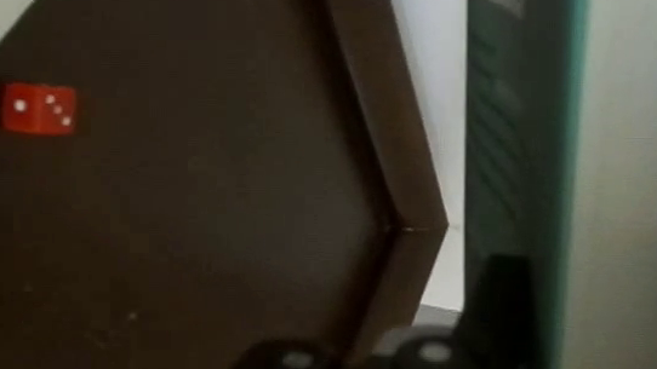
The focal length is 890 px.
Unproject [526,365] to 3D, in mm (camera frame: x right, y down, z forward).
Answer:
(33, 30, 145)

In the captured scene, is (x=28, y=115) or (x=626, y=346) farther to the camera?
(x=28, y=115)

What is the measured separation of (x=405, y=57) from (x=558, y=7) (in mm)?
379

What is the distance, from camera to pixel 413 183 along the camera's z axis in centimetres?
56.3

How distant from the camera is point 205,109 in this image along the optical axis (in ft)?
1.226

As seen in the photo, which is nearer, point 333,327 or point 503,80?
point 503,80

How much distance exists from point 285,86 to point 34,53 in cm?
16.2

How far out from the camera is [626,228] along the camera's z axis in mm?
127

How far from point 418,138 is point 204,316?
0.199 metres

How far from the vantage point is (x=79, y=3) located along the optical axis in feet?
0.977

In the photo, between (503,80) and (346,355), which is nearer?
(503,80)

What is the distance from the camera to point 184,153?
36.3 centimetres

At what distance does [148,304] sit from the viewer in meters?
0.356

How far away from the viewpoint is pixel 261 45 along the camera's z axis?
40.7cm

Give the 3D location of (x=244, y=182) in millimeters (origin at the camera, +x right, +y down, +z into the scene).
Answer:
(-38, -1, 410)

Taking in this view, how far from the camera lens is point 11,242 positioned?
28.7cm

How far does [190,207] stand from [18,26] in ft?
0.383
